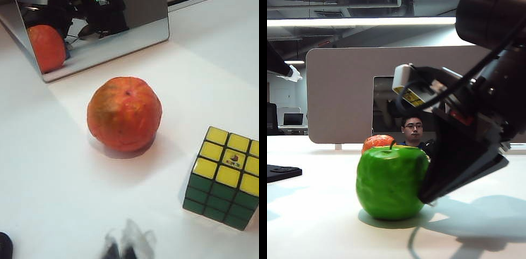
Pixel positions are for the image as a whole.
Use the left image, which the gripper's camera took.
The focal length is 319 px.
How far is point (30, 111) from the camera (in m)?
0.368
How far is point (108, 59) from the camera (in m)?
0.434
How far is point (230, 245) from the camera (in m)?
0.276
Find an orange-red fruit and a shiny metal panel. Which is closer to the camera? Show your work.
Orange-red fruit: at (124, 114), depth ≈ 28.9 cm
Shiny metal panel: at (131, 2), depth ≈ 41.8 cm
Comparison: 28.9 < 41.8
Closer to the camera: orange-red fruit
